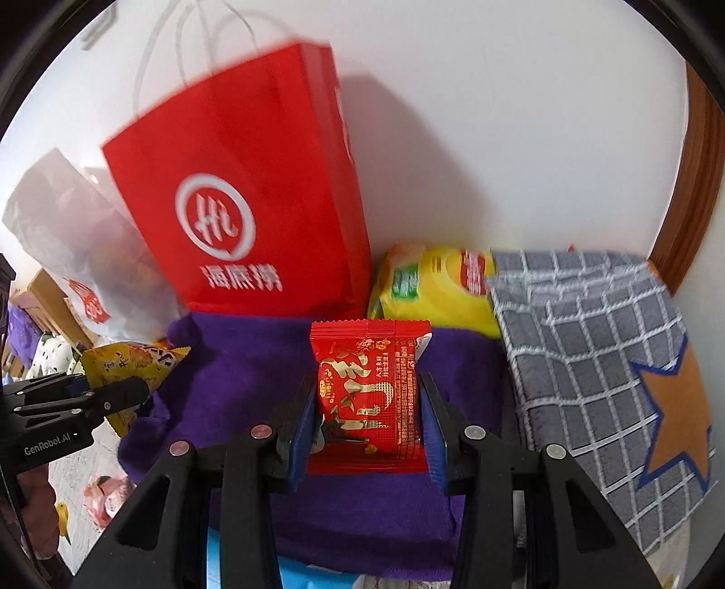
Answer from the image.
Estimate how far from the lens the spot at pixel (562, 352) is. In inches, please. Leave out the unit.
8.3
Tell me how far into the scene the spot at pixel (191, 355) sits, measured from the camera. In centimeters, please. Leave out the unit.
28.2
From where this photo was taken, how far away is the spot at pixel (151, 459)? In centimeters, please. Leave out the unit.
19.4
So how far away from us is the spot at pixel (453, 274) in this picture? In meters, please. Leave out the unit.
0.279
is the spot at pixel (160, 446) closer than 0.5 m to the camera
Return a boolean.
true
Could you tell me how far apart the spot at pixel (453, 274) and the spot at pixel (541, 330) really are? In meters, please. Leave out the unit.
0.108
